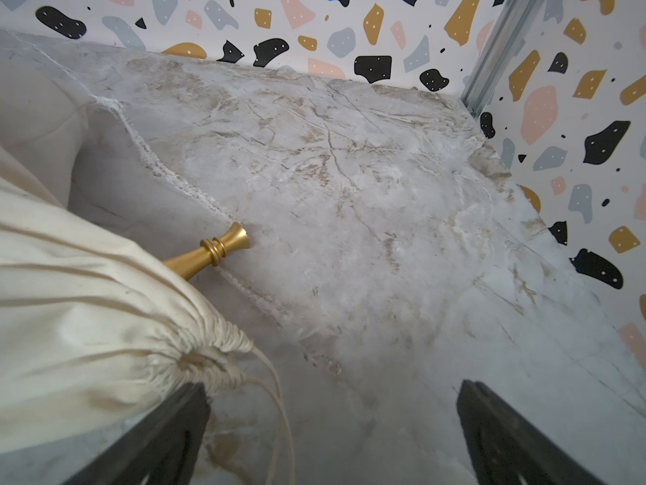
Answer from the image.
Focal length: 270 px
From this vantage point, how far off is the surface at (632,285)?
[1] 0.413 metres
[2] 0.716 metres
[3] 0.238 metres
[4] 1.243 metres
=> 3
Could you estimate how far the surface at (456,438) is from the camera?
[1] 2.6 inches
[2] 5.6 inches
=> 2
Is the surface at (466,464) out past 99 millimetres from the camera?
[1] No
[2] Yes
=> 2
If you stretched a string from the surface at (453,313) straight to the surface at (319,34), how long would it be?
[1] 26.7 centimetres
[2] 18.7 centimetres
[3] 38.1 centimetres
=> 3
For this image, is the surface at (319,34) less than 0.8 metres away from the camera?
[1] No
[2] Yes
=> 2
